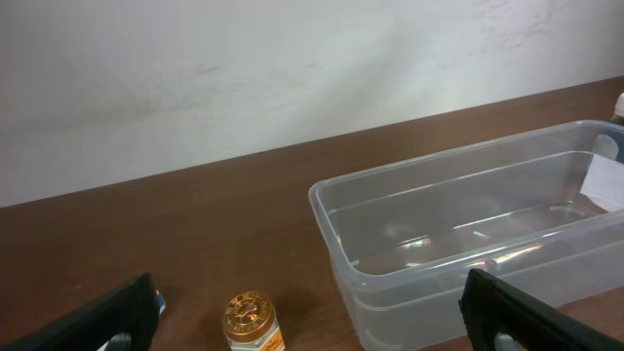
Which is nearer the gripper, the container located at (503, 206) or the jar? The jar.
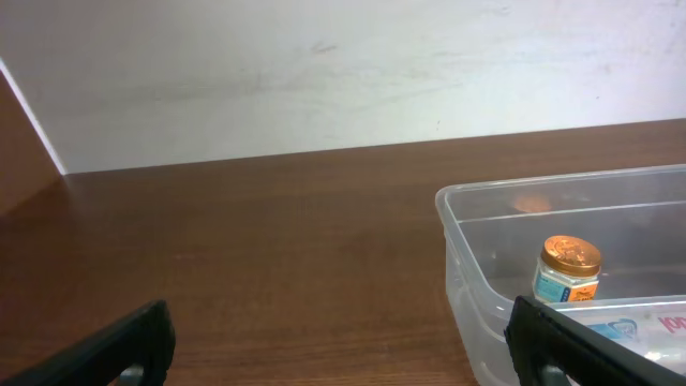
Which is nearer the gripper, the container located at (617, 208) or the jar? The jar.
